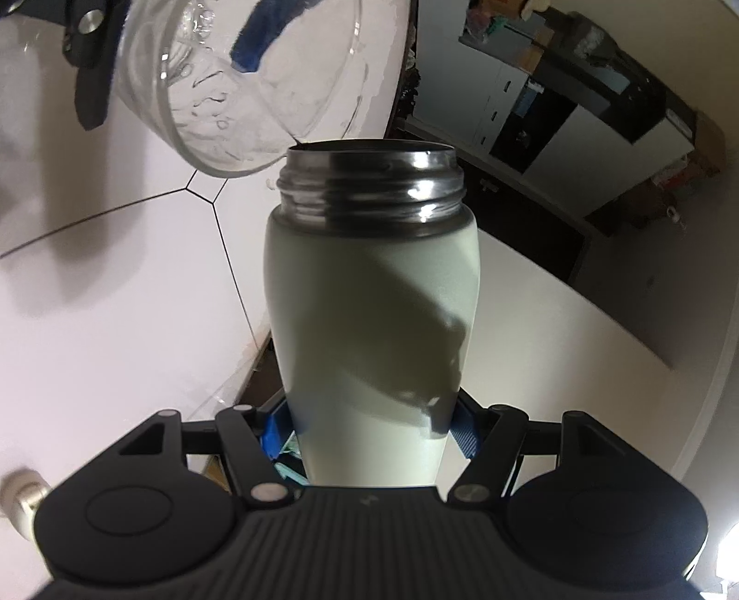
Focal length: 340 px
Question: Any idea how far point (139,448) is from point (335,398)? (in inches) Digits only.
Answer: 2.1

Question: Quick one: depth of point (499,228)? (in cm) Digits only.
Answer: 276.6

